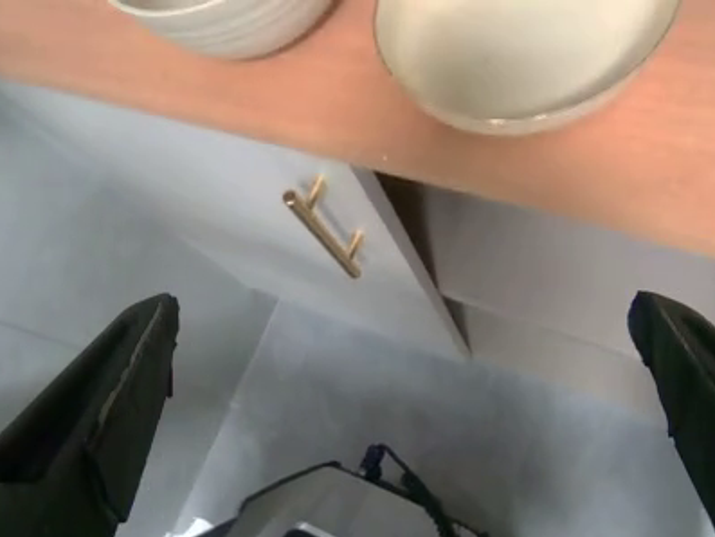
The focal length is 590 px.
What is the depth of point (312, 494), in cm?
84.9
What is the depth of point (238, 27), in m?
0.303
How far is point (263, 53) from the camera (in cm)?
33.8
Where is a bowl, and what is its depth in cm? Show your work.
Location: (506, 65)
Edges: (388, 67), (638, 67)
Size in the image = 638 − 388 = 250 px
Actual size ≈ 12.0 cm
Depth = focal length × actual size ÷ size in the image = 590 × 12.0 ÷ 250 = 28.3 cm
